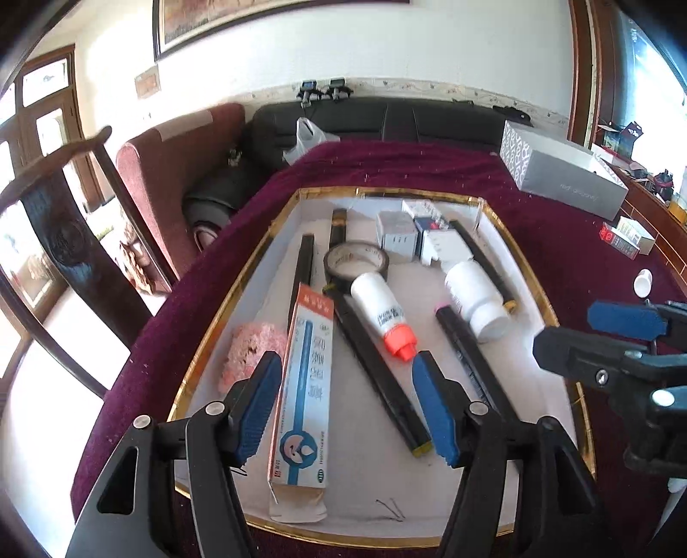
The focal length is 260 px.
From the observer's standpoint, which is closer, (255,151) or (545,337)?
(545,337)

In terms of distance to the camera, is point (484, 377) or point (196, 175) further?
point (196, 175)

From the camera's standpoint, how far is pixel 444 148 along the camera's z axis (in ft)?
1.933

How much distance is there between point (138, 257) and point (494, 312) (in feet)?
5.153

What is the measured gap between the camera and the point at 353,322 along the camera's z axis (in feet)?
0.614

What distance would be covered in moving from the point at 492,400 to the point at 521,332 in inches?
3.04

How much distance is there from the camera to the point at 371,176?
43.3 cm

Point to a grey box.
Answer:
(563, 176)

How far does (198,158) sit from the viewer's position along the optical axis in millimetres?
1095

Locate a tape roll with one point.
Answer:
(357, 262)

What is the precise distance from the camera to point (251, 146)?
1.360m

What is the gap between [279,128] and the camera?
1289mm

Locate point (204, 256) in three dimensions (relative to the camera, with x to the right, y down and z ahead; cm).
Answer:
(-16.2, -4.0, 27.3)

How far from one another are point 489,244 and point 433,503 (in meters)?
0.255

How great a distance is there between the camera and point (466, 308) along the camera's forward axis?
0.590 ft

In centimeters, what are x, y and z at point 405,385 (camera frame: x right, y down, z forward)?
(3.9, 6.2, 16.1)

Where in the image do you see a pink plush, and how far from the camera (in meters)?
(249, 352), 0.149 meters

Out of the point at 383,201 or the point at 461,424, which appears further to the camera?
the point at 383,201

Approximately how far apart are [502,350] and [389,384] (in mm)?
97

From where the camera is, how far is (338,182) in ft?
1.356

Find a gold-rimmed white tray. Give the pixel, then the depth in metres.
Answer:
[539,301], 0.162 metres

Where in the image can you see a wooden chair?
(73, 241)

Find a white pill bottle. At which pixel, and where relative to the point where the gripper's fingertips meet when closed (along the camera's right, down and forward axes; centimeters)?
(477, 296), offset (9.7, -3.0, 4.5)
